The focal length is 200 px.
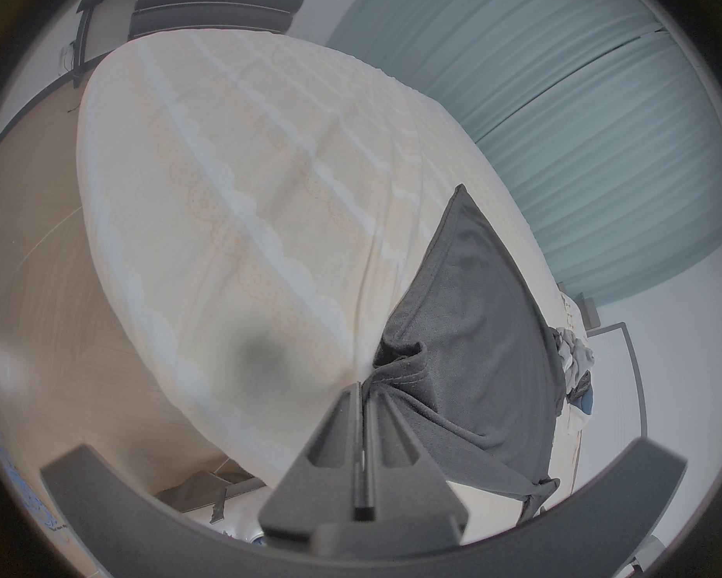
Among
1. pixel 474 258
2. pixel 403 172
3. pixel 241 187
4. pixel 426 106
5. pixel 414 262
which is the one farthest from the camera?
pixel 426 106

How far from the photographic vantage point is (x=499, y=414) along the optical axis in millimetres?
177

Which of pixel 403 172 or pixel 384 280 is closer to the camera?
pixel 384 280

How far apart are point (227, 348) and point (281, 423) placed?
4.5cm

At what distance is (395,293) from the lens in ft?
0.48

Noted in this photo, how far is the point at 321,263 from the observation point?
123 mm

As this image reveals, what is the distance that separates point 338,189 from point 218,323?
0.417 ft

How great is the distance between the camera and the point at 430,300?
0.17 m

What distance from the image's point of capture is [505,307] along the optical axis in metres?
0.26

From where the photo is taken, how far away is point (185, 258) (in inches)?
3.17

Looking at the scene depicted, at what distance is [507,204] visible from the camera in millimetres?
652

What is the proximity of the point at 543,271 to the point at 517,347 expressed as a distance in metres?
0.77

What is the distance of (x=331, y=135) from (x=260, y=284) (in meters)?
0.17

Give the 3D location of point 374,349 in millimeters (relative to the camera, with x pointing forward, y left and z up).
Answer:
(124, -8, -38)

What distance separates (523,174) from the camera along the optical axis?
1028 millimetres

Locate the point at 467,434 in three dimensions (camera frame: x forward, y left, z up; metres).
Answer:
(0.137, -0.090, -0.125)

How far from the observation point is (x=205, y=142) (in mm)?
97

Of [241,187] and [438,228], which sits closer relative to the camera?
[241,187]

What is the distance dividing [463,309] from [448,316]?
0.101ft

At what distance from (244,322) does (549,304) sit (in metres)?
0.90

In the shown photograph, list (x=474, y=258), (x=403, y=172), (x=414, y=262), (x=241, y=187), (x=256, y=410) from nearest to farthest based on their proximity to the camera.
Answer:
(x=256, y=410) < (x=241, y=187) < (x=414, y=262) < (x=403, y=172) < (x=474, y=258)

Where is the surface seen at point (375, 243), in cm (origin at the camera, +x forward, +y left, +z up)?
(15.2, -1.1, 3.5)
